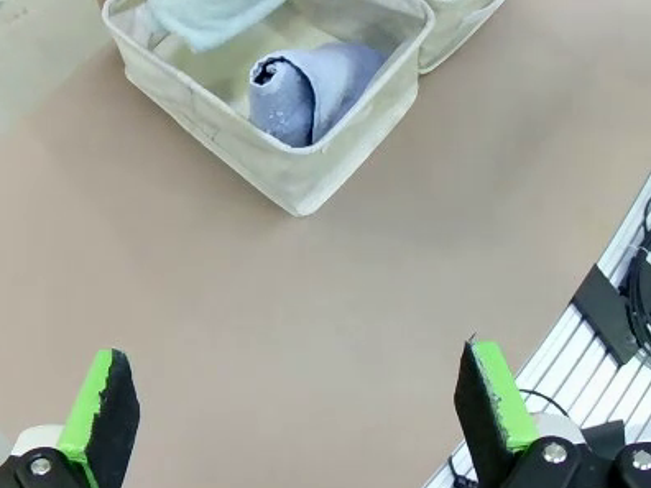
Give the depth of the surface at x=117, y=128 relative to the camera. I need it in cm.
Looks like 62.5 cm.
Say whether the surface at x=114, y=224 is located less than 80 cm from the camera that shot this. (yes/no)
Yes.
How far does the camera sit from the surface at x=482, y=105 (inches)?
Somewhere near 26.3 in.
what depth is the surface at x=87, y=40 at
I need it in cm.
The camera is 162.6 cm from the surface at x=87, y=40.
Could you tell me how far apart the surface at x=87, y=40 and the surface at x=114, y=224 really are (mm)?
Around 1287 mm.
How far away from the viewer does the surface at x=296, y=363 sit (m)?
The surface at x=296, y=363 sits about 0.575 m away.
